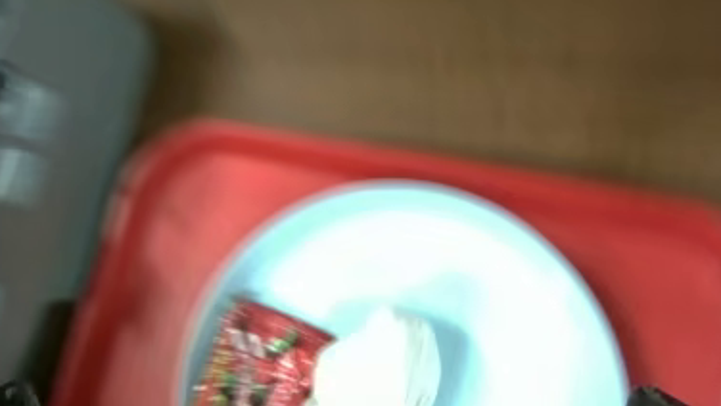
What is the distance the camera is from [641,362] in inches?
10.31

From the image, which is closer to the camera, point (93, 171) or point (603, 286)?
point (603, 286)

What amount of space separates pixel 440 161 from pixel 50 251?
194 mm

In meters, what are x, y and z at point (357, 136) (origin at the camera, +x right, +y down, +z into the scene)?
(-0.002, -0.034, 0.314)

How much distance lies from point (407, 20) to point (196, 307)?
0.597 feet

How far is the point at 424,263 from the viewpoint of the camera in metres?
0.280

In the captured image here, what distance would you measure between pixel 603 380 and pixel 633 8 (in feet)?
0.574

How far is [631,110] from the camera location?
289mm

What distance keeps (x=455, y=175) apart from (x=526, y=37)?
82 millimetres

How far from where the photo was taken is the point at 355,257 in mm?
286

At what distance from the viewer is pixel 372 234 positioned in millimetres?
283

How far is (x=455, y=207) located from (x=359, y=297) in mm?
60

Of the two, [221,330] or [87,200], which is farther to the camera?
[87,200]

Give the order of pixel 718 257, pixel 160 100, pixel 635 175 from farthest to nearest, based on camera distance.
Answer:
pixel 160 100
pixel 635 175
pixel 718 257

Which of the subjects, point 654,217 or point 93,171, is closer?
point 654,217

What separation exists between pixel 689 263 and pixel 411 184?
0.120m

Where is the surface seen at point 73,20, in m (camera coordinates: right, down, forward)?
(-0.139, -0.089, 0.291)

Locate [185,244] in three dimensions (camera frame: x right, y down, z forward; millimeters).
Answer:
(-90, 21, 314)

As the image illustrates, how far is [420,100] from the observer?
1.024 ft

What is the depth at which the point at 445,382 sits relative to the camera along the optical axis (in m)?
0.271

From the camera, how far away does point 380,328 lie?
0.923ft

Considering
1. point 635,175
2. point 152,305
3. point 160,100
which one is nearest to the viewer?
point 635,175

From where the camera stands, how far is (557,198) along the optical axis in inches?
10.91
